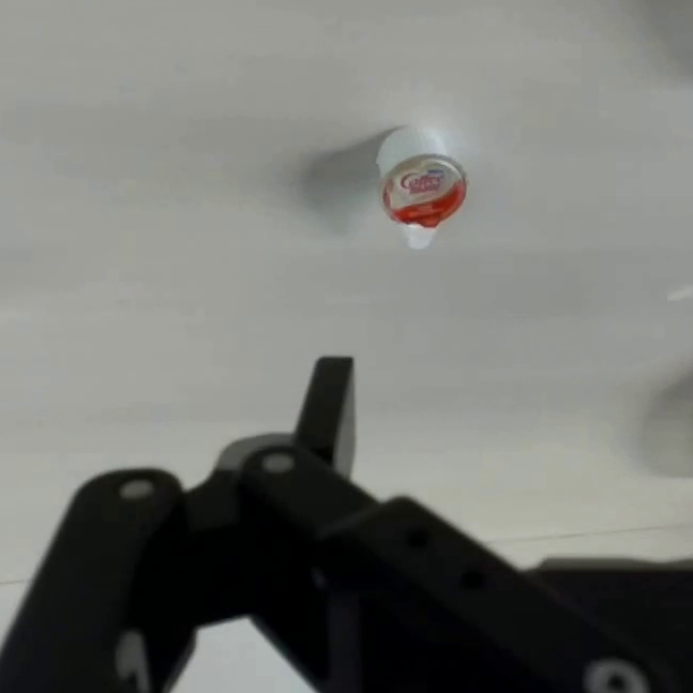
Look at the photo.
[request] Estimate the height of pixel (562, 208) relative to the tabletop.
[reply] About 0.0 centimetres.
